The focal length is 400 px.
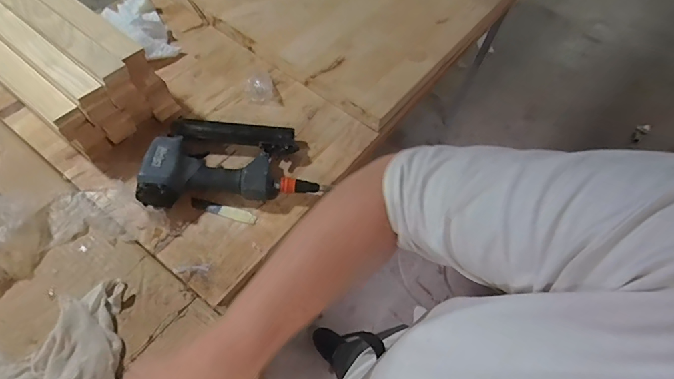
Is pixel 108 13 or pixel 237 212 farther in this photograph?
pixel 108 13

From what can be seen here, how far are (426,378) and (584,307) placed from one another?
4.26 inches

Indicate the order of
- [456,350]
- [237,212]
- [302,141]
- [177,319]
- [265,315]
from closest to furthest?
[456,350]
[265,315]
[177,319]
[237,212]
[302,141]

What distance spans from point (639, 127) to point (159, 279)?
2.60 m

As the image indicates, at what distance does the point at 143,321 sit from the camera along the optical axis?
548 millimetres

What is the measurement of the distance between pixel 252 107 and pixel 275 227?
259mm

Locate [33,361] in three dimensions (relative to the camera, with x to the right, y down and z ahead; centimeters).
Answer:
(-38.2, 21.6, 50.1)

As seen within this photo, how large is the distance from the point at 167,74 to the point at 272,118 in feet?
0.75

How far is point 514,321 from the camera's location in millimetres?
216

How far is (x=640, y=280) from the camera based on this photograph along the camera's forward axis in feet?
0.58

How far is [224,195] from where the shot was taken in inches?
25.77

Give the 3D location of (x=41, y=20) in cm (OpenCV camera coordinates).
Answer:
(-47.1, -27.0, 63.6)

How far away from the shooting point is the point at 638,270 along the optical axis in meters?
0.18

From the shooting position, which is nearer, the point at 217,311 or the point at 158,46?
the point at 217,311

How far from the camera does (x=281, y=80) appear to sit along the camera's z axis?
81.2cm

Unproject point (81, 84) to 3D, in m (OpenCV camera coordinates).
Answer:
(-0.376, -0.154, 0.585)

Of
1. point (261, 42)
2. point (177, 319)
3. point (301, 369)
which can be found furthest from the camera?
point (301, 369)

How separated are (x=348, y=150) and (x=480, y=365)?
558mm

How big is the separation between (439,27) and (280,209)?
56.0cm

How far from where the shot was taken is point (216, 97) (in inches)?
30.62

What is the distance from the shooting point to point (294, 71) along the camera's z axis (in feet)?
2.69

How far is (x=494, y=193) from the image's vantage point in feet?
0.81

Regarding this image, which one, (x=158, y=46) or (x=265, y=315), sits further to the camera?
(x=158, y=46)
